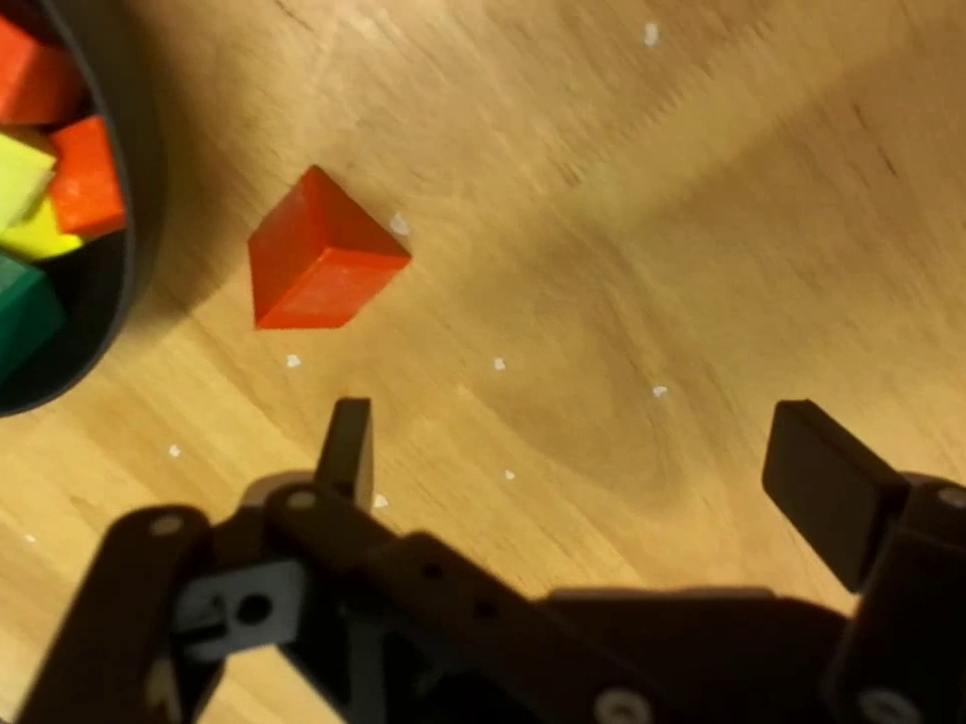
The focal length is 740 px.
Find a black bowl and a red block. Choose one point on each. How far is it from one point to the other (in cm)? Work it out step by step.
Black bowl: at (100, 275), depth ≈ 26.4 cm
Red block: at (327, 257), depth ≈ 22.1 cm
Offset in the image plane ≈ 8.8 cm
Depth offset = 26.4 − 22.1 = 4.3 cm
Straight-line distance = √(offset in the image plane² + depth offset²) = √(8.8² + 4.3²) = 9.8 cm
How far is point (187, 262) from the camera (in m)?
0.275
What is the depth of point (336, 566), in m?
0.096
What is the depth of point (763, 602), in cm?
9.5
